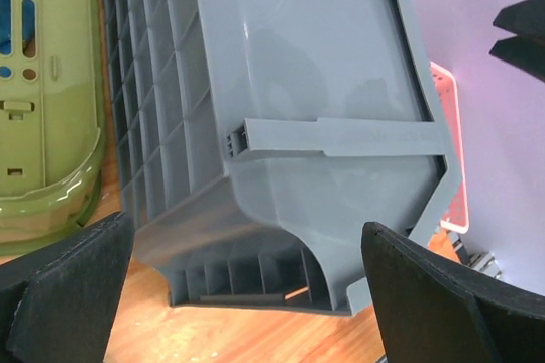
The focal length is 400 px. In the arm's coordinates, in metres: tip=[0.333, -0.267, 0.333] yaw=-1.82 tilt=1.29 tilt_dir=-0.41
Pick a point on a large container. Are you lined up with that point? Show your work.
Large container: pixel (11, 107)
Spot straight below the gripper: (210, 241)
Offset right in the image ≈ -0.105 m
Offset up in the image ≈ 0.103 m
Image right, in the arm's axes = (cos(yaw), sin(yaw)) = (cos(-1.82), sin(-1.82)) = (-0.247, -0.969)
Image up, in the arm's axes = (-sin(yaw), cos(yaw)) = (0.969, -0.247)
Move = offset right · image right + offset up · image up = -0.105 · (-0.247, -0.969) + 0.103 · (0.969, -0.247) = (0.126, 0.076) m
New position = tip + move = (0.333, -0.267) + (0.126, 0.076) = (0.459, -0.191) m
Length of the move = √(0.126² + 0.076²) = 0.147 m
Lined up (within 0.02 m)? 0.147 ≥ 0.02, so no
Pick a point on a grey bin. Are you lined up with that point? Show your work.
Grey bin: pixel (280, 122)
Spot straight below the gripper: (210, 241)
Offset right in the image ≈ 0.028 m
Offset up in the image ≈ 0.061 m
Image right, in the arm's axes = (cos(yaw), sin(yaw)) = (cos(-1.82), sin(-1.82)) = (-0.247, -0.969)
Image up, in the arm's axes = (-sin(yaw), cos(yaw)) = (0.969, -0.247)
Move = offset right · image right + offset up · image up = 0.028 · (-0.247, -0.969) + 0.061 · (0.969, -0.247) = (0.052, -0.042) m
New position = tip + move = (0.333, -0.267) + (0.052, -0.042) = (0.385, -0.309) m
Length of the move = √(0.052² + (-0.042)²) = 0.067 m
Lined up (within 0.02 m)? 0.067 ≥ 0.02, so no
